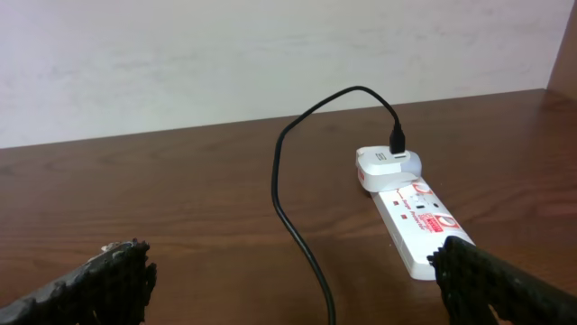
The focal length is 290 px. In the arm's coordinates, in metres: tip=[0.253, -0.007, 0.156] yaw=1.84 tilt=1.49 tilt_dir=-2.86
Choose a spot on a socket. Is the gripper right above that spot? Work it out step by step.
Socket: at (419, 221)
Where the gripper would land: below the picture
Offset right in the picture ≈ 0.116 m
Offset up in the picture ≈ 0.158 m
Picture right, in the arm's axes = (cos(yaw), sin(yaw)) = (cos(1.84), sin(1.84)) = (-0.266, 0.964)
Picture up, in the arm's axes = (-sin(yaw), cos(yaw)) = (-0.964, -0.266)
Move = offset right * picture right + offset up * picture up = 0.116 * (-0.266, 0.964) + 0.158 * (-0.964, -0.266) = (-0.183, 0.070) m
New position = tip + move = (0.253, -0.007) + (-0.183, 0.070) = (0.070, 0.063) m
Distance to move = sqrt((-0.183)^2 + 0.070^2) = 0.196 m
Lined up (within 0.02 m)? 0.196 >= 0.02, so no
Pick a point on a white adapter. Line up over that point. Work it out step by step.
White adapter: at (388, 167)
Where the gripper would land: below the picture
Offset right in the picture ≈ 0.101 m
Offset up in the picture ≈ 0.216 m
Picture right, in the arm's axes = (cos(yaw), sin(yaw)) = (cos(1.84), sin(1.84)) = (-0.266, 0.964)
Picture up, in the arm's axes = (-sin(yaw), cos(yaw)) = (-0.964, -0.266)
Move = offset right * picture right + offset up * picture up = 0.101 * (-0.266, 0.964) + 0.216 * (-0.964, -0.266) = (-0.235, 0.040) m
New position = tip + move = (0.253, -0.007) + (-0.235, 0.040) = (0.018, 0.033) m
Distance to move = sqrt((-0.235)^2 + 0.040^2) = 0.238 m
Already lined up (within 0.02 m)? 0.238 >= 0.02, so no
